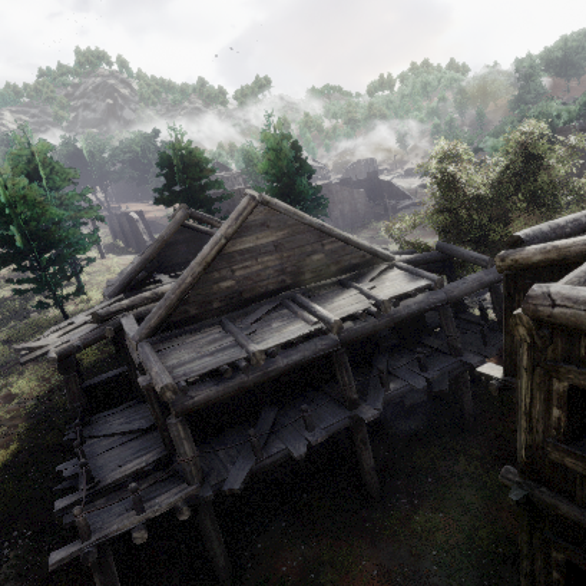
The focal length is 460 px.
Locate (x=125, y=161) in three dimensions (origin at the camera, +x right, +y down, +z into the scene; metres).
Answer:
(-26.89, -21.29, 82.18)

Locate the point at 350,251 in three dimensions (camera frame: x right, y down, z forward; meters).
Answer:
(1.95, -1.34, 15.19)

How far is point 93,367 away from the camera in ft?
81.4

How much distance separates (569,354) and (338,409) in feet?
27.8

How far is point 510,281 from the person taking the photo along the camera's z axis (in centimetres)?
849

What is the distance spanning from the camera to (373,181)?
71069 millimetres

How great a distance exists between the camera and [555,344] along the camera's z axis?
17.5ft

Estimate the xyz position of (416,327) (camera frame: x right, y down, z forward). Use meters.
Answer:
(4.56, 1.27, 16.38)

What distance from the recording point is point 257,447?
37.9ft

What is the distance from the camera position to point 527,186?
55.9 ft

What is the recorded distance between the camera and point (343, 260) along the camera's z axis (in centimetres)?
1513

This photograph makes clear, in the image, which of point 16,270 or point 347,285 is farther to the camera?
point 16,270

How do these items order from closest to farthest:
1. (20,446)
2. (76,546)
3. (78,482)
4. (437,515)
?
(76,546)
(437,515)
(78,482)
(20,446)

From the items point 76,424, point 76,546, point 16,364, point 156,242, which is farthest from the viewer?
point 16,364

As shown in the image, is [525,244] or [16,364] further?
[16,364]

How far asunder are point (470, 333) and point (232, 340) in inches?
350

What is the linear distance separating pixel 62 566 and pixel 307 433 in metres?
8.16

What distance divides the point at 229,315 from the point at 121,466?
5077mm

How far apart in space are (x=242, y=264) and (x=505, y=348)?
781 cm

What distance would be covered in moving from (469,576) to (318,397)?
6.30m

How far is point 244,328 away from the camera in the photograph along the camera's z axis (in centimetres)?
1278

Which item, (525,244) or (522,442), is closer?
(522,442)

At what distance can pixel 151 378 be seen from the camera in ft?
37.1
